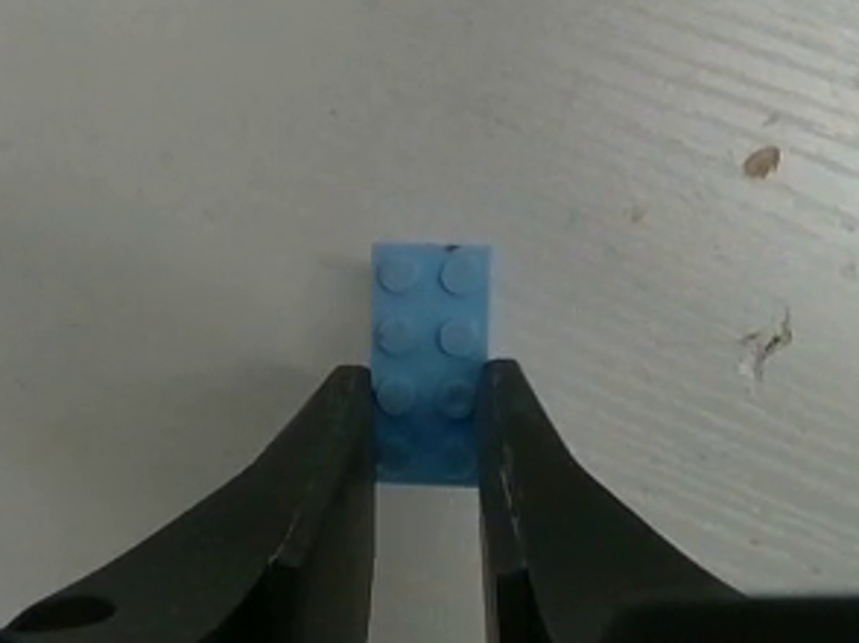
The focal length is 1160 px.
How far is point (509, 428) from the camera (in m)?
0.117
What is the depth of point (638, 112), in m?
0.173
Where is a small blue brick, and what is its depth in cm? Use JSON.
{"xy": [428, 360], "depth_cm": 14.7}
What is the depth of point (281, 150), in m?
0.176
